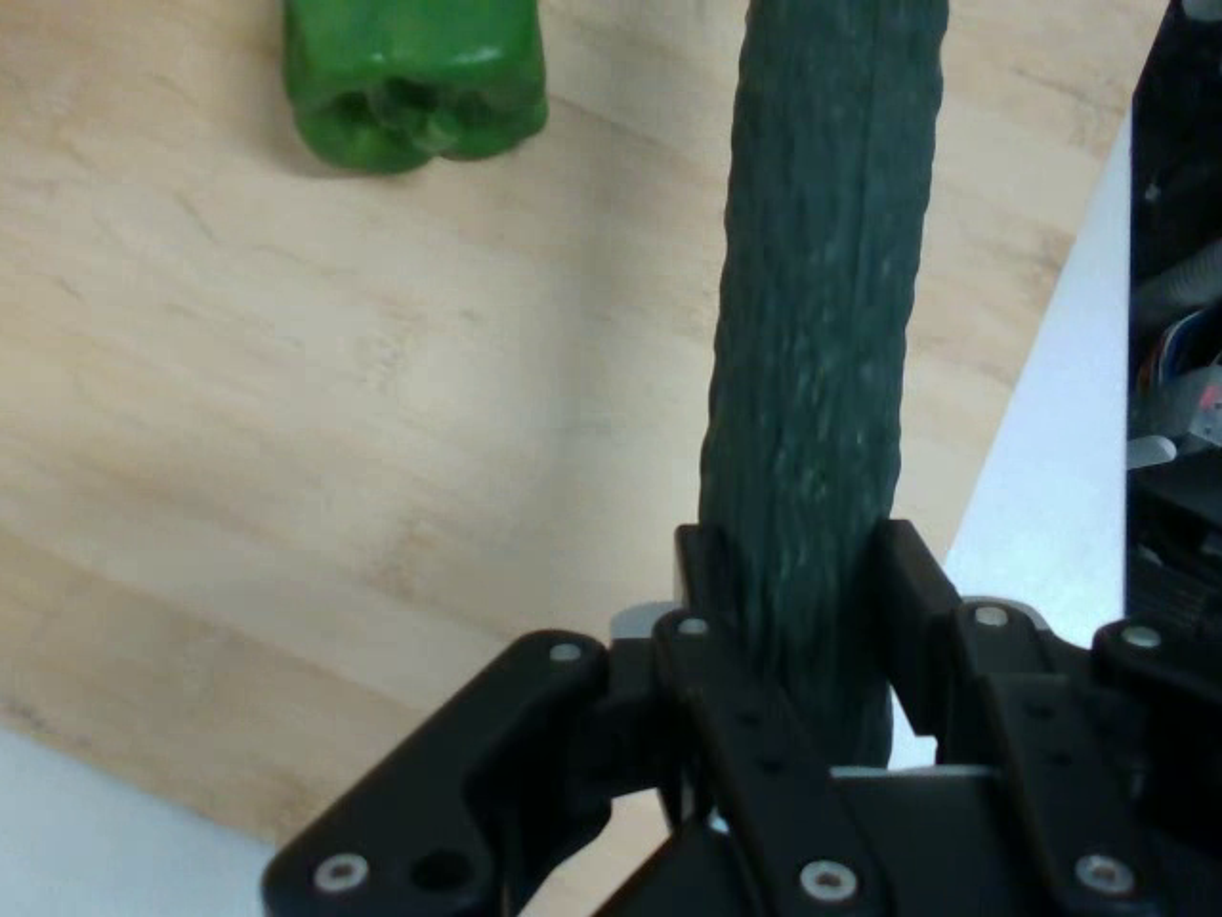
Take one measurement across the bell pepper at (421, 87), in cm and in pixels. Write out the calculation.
Real size ≈ 6.2 cm
Opposite edges: (287, 87), (545, 87)
Size in the image = 545 − 287 = 258 px
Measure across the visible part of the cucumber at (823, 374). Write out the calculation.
Real size ≈ 3.2 cm
Opposite edges: (714, 366), (902, 381)
Size in the image = √((902 − 714)² + (381 − 366)²) = 189 px
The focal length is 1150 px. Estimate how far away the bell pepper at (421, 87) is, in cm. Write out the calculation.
Depth = focal length × real size ÷ size in the image = 1150 × 6.2 ÷ 258 = 27.6 cm
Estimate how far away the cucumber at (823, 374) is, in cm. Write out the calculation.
Depth = focal length × real size ÷ size in the image = 1150 × 3.2 ÷ 189 = 19.5 cm
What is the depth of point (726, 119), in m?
0.33
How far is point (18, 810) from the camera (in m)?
0.30
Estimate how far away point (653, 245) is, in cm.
32.5
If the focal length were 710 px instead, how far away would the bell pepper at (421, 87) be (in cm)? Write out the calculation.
Depth = focal length × real size ÷ size in the image = 710 × 6.2 ÷ 258 = 17.1 cm
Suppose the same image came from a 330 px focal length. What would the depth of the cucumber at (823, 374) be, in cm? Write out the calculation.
Depth = focal length × real size ÷ size in the image = 330 × 3.2 ÷ 189 = 5.6 cm
